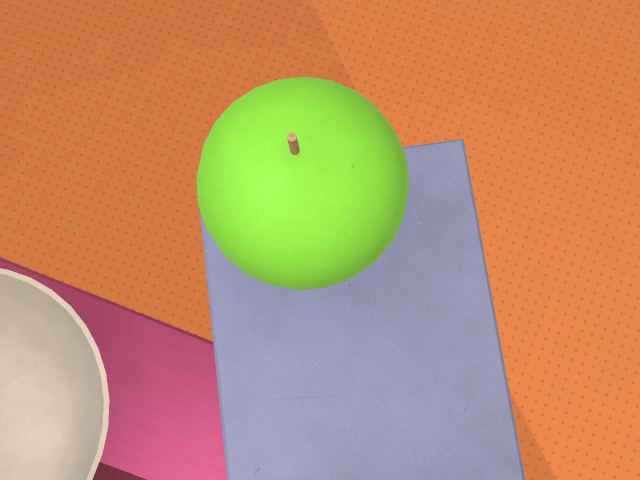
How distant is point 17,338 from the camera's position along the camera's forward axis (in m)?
0.545

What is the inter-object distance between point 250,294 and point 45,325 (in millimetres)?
276

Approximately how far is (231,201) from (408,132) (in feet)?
4.206

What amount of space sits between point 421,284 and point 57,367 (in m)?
0.313

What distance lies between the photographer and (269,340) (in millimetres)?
290

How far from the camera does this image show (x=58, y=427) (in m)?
0.534

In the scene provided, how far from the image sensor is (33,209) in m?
1.513

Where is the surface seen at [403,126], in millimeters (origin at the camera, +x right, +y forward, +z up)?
(135, 1513, 183)

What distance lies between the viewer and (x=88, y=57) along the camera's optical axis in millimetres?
1576

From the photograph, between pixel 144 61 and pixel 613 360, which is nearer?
pixel 613 360

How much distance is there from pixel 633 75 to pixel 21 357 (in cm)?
122.8

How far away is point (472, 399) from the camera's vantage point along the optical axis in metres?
0.282

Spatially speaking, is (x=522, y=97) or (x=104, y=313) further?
(x=522, y=97)

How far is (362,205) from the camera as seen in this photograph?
24.8 cm

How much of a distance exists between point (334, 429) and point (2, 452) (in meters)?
0.318

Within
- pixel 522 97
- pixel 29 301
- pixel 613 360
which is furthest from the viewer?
pixel 522 97

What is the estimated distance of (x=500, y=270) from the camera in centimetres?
144.5

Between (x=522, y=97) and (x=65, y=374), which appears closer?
(x=65, y=374)

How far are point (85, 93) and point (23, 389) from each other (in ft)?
3.583

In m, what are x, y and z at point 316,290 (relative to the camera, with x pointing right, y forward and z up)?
(-0.001, 0.293, -0.016)

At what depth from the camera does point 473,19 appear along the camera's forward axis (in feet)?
5.097

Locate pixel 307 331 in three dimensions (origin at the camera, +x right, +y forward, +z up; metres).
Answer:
(-0.004, 0.290, -0.028)

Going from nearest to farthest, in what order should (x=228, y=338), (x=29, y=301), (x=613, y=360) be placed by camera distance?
(x=228, y=338)
(x=29, y=301)
(x=613, y=360)
